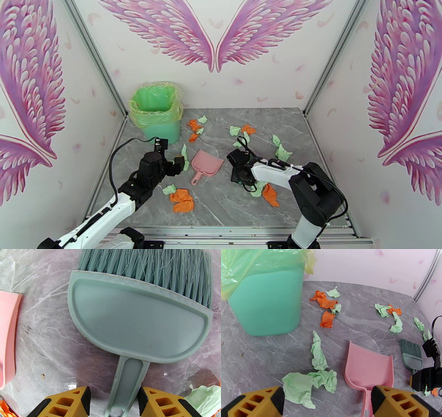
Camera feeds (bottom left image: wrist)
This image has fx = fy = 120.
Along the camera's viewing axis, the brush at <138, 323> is 7.7cm out.
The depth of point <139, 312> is 7.7cm.
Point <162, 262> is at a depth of 7.2cm.
